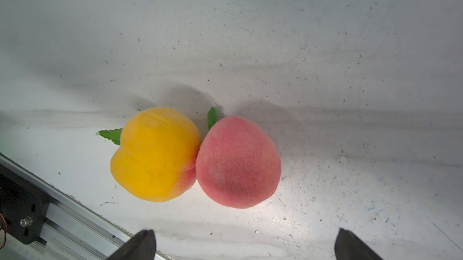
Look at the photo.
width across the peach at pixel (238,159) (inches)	3
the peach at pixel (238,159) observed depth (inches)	5
